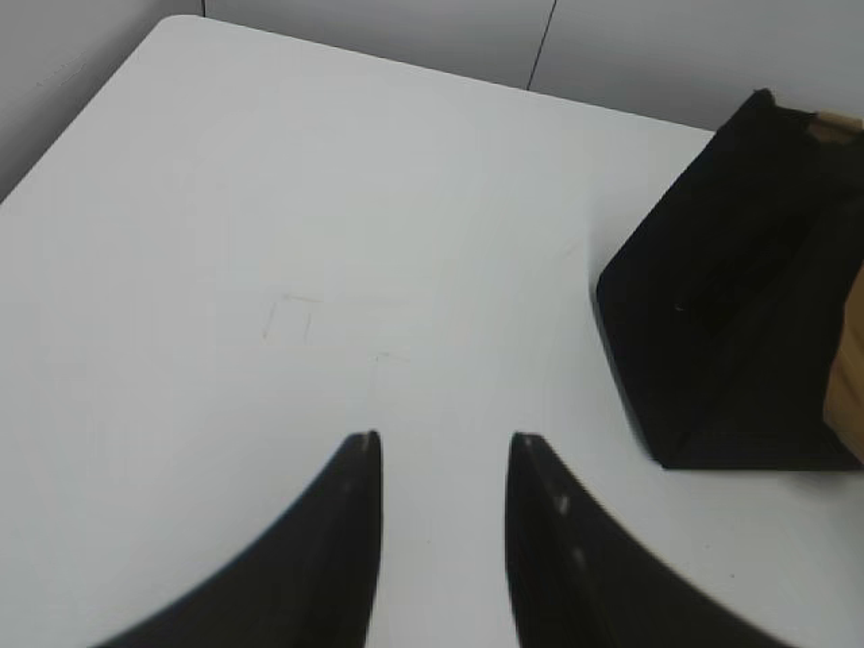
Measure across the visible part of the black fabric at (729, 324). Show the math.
True span ≈ 21.6 cm
Endpoints: (728, 468), (732, 118)
Apparent span = √((732 - 728)² + (468 - 118)²) = 350 px
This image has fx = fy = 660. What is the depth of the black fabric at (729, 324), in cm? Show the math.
Distance from the camera = focal length × true span / apparent span = 660 × 21.6 / 350 = 40.7 cm
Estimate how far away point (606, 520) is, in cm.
9.0
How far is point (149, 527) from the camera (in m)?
0.36
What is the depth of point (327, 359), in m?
0.45
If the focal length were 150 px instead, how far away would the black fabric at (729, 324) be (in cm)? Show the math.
Distance from the camera = focal length × true span / apparent span = 150 × 21.6 / 350 = 9.3 cm
